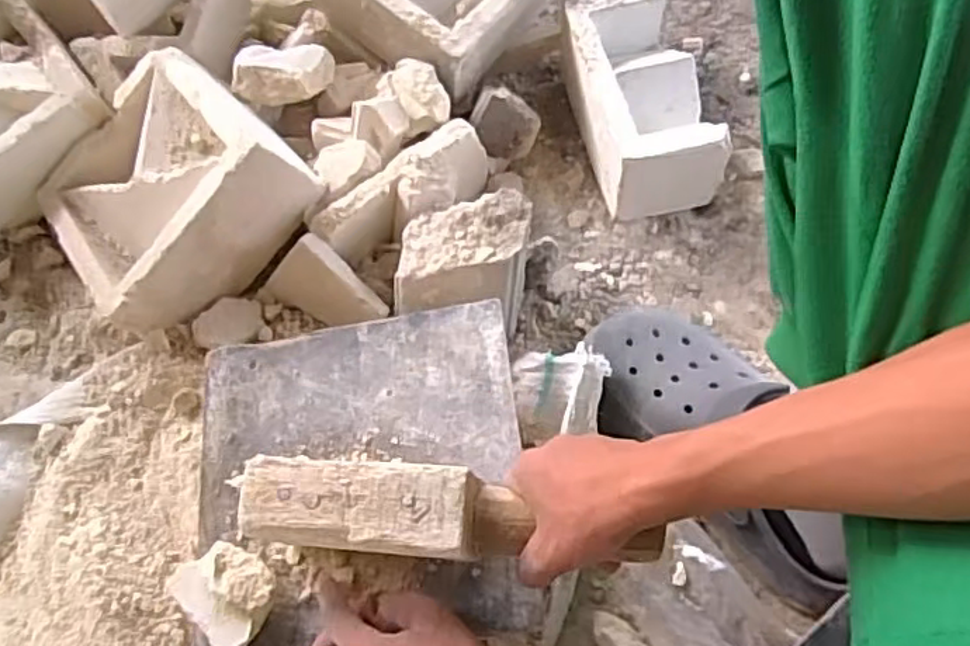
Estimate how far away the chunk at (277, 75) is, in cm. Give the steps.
Edges: (232, 76), (334, 75)
True size ≈ 9.9 cm
Size in the image = √((334 − 232)² + (76 − 75)²) = 102 px
Focal length ≈ 810 px
Depth = focal length × true size ÷ size in the image = 810 × 9.9 ÷ 102 = 78.6 cm
